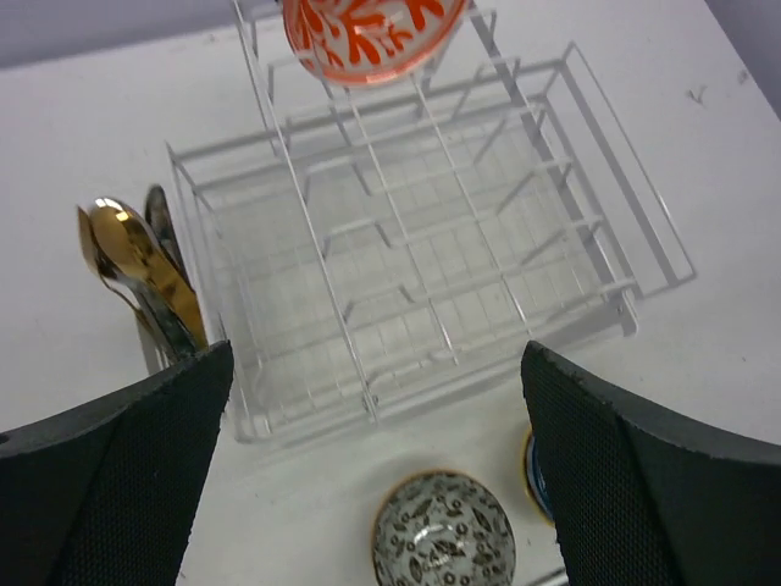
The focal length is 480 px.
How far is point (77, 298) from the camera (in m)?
0.48
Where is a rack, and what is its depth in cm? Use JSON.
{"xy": [383, 241], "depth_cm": 52.7}
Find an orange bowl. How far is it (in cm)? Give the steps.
Pixel: (359, 42)
Edges: (289, 42), (443, 42)
Size in pixels = 443 − 289 = 154 px
Actual size ≈ 9.7 cm
Depth = focal length × actual size ÷ size in pixels = 480 × 9.7 ÷ 154 = 30.2 cm
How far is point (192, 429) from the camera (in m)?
0.12
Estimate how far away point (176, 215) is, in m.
0.51
